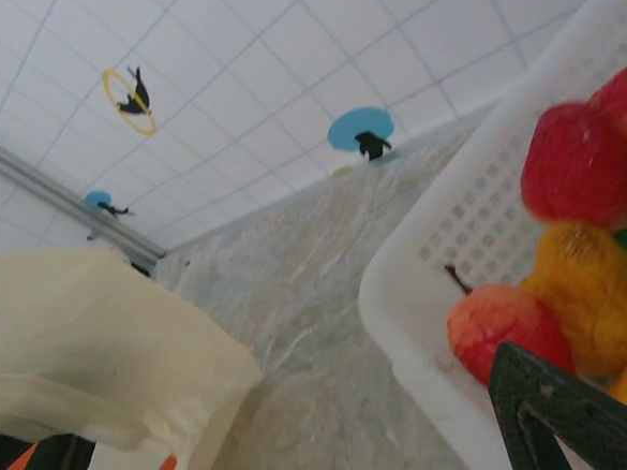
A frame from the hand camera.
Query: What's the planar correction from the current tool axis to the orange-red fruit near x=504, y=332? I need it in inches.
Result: 3.6 in to the right and 2.0 in down.
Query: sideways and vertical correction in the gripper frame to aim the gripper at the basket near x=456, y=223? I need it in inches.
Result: 3.7 in to the right and 1.6 in down.
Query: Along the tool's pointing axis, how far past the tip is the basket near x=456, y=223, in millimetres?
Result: 149 mm.
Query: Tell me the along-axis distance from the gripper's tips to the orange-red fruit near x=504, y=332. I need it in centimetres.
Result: 7.0 cm.
